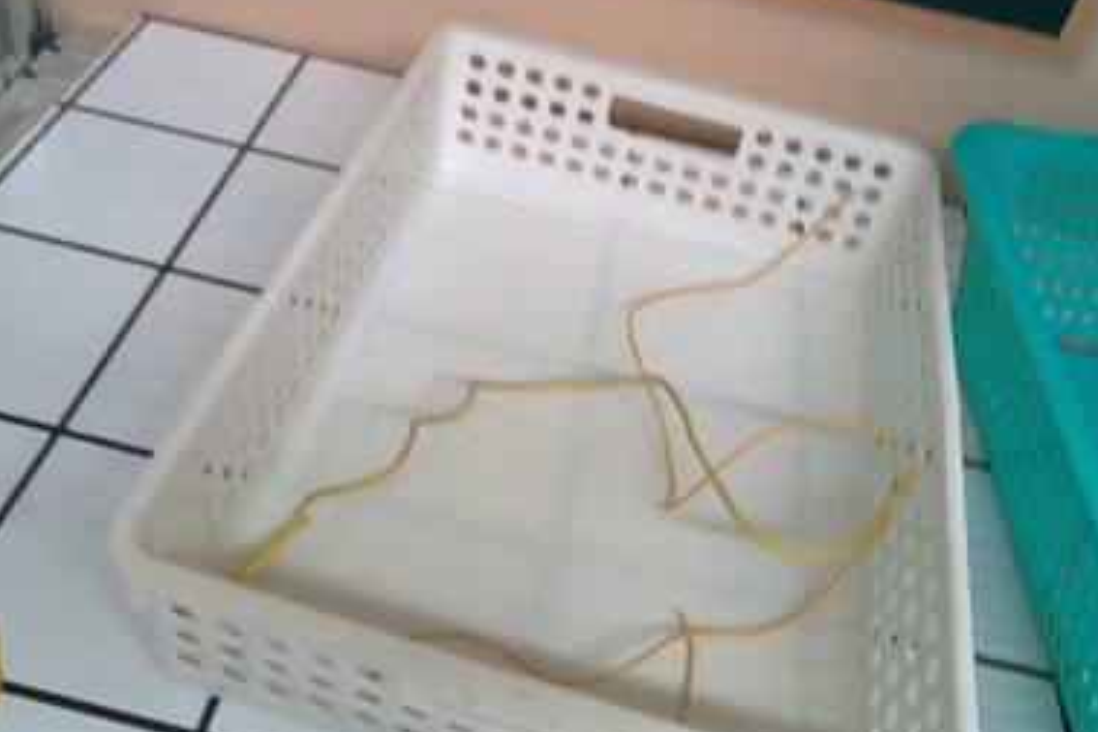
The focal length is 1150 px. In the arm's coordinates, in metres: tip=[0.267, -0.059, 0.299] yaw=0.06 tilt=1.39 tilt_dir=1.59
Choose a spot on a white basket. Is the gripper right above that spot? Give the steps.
White basket: pixel (495, 675)
Where the gripper would land: below the picture
Error right in the picture: about 0.024 m
Error up in the picture: about 0.119 m
Picture right, in the arm's axes = (cos(yaw), sin(yaw)) = (cos(0.06), sin(0.06)) = (0.998, 0.060)
Picture up, in the arm's axes = (-sin(yaw), cos(yaw)) = (-0.060, 0.998)
Move = error right * picture right + error up * picture up = 0.024 * (0.998, 0.060) + 0.119 * (-0.060, 0.998) = (0.017, 0.120) m
Goal = tip + move = (0.267, -0.059) + (0.017, 0.120) = (0.284, 0.061) m
Distance to move = sqrt(0.017^2 + 0.120^2) = 0.121 m
Lined up (within 0.02 m)? 0.121 >= 0.02, so no
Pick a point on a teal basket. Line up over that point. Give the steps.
Teal basket: pixel (1029, 373)
Where the gripper would land: below the picture
Error right in the picture: about 0.227 m
Error up in the picture: about 0.260 m
Picture right, in the arm's axes = (cos(yaw), sin(yaw)) = (cos(0.06), sin(0.06)) = (0.998, 0.060)
Picture up, in the arm's axes = (-sin(yaw), cos(yaw)) = (-0.060, 0.998)
Move = error right * picture right + error up * picture up = 0.227 * (0.998, 0.060) + 0.260 * (-0.060, 0.998) = (0.211, 0.273) m
Goal = tip + move = (0.267, -0.059) + (0.211, 0.273) = (0.478, 0.214) m
Distance to move = sqrt(0.211^2 + 0.273^2) = 0.345 m
Already lined up (within 0.02 m)? 0.345 >= 0.02, so no
